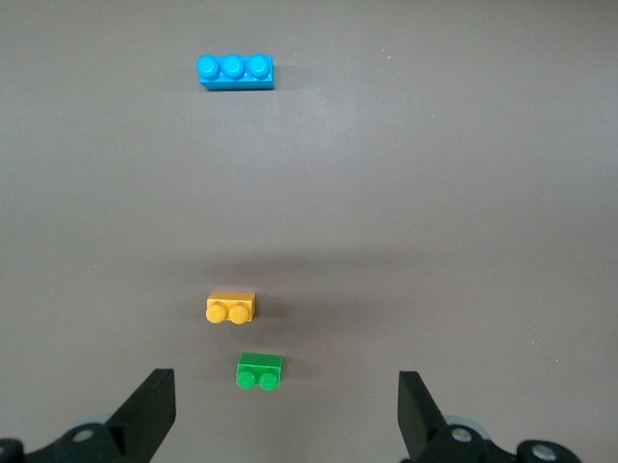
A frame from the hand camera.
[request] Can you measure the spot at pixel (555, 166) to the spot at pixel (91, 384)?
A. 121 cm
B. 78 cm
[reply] B.
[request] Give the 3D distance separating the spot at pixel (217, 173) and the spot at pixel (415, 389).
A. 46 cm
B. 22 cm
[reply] A.
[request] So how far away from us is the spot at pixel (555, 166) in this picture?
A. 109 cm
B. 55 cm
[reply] B.
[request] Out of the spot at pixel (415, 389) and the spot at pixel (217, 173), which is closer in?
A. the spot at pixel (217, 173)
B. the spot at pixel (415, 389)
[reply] B.
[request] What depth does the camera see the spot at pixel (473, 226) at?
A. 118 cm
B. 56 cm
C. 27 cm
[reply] B.
